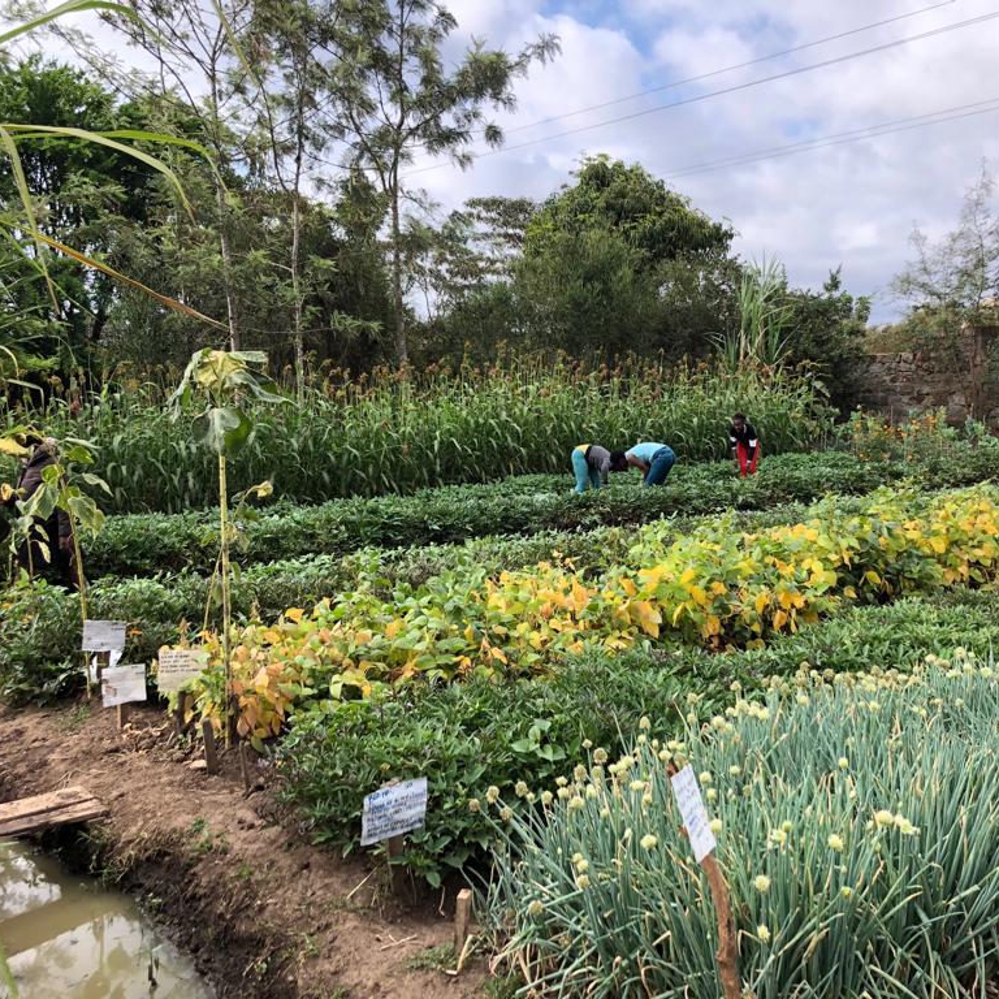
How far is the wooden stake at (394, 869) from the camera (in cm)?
218.9
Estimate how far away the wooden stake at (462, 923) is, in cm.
195.6
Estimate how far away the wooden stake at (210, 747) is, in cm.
301.4
